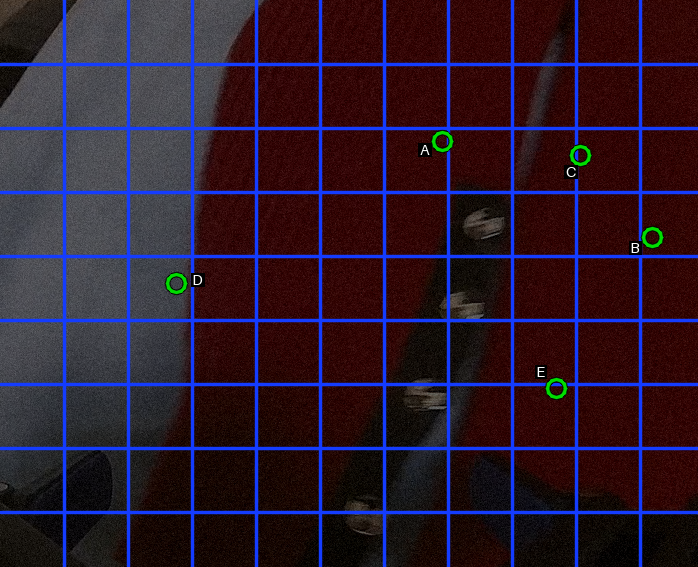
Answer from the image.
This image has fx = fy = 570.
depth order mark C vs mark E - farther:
mark C
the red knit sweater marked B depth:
21.2 centimetres
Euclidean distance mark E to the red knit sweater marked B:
8.0 centimetres
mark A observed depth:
21.5 centimetres
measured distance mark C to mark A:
6.1 centimetres
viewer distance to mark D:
21.2 centimetres
